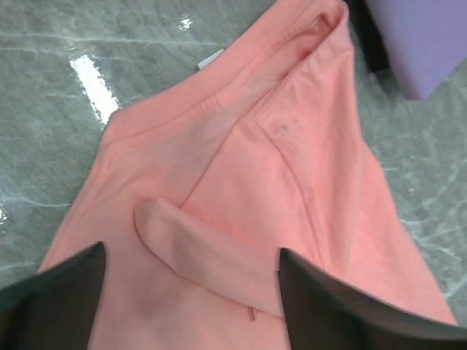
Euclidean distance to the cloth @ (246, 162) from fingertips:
141 millimetres
